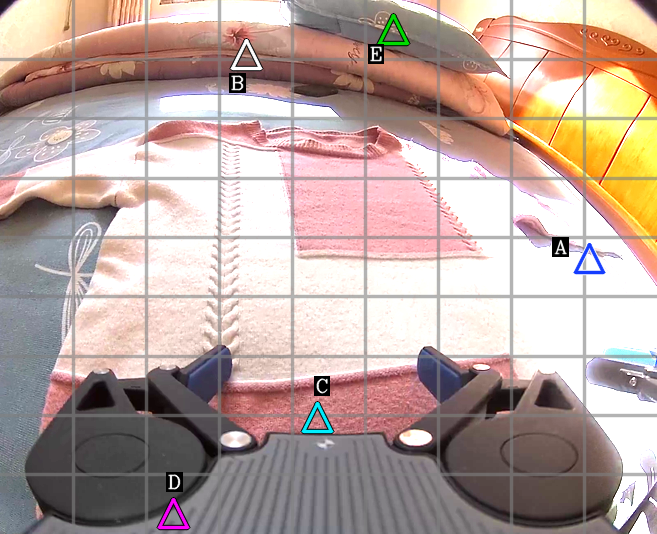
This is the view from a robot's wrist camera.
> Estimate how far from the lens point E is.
The z-distance from the camera to point E is 62.2 cm.
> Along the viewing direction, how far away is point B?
The distance between the lens and point B is 65.6 cm.
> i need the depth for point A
Point A appears at a camera distance of 35.4 cm.
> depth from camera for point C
The distance from the camera to point C comes out to 14.0 cm.
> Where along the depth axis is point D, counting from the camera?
The depth of point D is 3.4 cm.
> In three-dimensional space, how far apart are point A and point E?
The 3D distance between point A and point E comes to 74.3 cm.
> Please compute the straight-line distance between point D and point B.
Straight-line distance, point D to point B: 92.1 cm.
